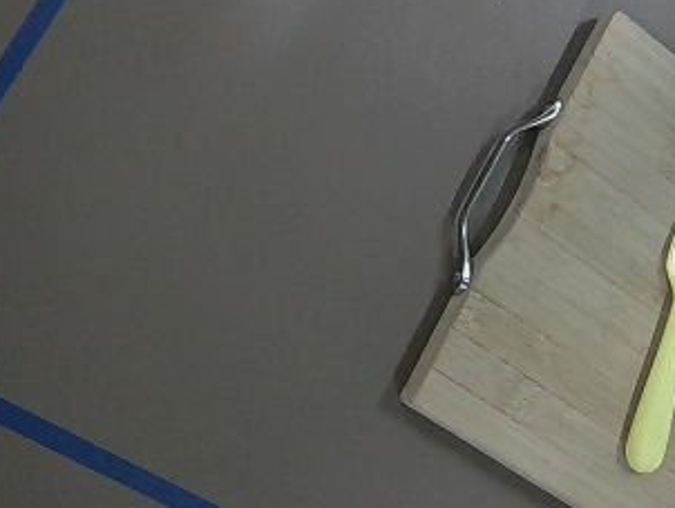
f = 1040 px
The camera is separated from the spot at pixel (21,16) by 45.9 cm.
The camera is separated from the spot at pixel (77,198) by 46.8 cm.
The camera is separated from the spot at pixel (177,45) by 48.3 cm.
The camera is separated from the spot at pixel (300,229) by 50.3 cm.
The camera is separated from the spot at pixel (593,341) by 54.4 cm.
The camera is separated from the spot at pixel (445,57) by 53.1 cm.
